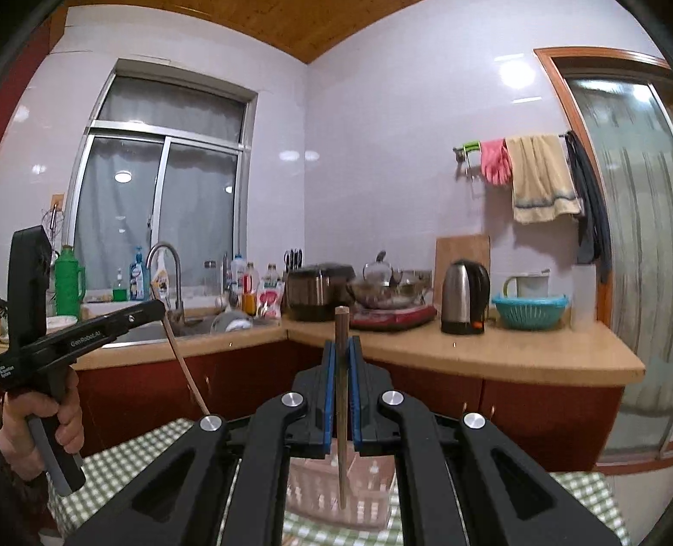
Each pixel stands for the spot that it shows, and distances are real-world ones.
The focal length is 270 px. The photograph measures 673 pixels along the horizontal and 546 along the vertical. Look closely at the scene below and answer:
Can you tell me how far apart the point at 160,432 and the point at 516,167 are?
1.455m

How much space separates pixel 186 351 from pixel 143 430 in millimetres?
318

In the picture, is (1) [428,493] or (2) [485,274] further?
(2) [485,274]

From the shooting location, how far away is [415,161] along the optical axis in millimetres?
1218

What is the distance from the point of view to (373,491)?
0.250 m

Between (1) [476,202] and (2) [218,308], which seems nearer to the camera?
(1) [476,202]

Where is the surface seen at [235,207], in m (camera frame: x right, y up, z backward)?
(-0.661, 0.432, -1.600)

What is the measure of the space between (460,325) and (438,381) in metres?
0.224

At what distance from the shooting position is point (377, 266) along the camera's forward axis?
0.904 meters

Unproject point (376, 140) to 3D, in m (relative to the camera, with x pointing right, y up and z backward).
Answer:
(0.226, 0.777, -1.388)

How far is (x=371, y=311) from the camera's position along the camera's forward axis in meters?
0.933

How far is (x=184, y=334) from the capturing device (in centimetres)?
86.0

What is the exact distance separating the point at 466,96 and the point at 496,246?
784 millimetres

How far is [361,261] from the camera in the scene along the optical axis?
1.466m

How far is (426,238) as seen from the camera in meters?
1.197

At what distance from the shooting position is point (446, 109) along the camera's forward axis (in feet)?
3.521

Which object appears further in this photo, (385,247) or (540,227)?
(385,247)
